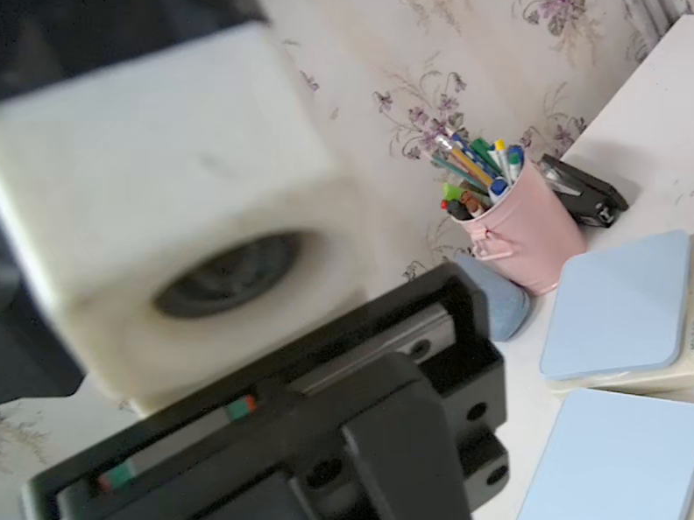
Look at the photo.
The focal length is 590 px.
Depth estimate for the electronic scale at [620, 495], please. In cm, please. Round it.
Around 35 centimeters.
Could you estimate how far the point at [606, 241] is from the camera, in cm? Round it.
The camera is 56 centimeters from the point at [606, 241].
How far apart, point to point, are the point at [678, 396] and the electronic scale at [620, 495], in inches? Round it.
It comes to 4 inches.
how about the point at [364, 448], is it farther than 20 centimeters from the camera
Nope
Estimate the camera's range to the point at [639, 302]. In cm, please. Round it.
It's 43 centimeters away.
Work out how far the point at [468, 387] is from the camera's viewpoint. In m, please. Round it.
The point at [468, 387] sits about 0.12 meters away.
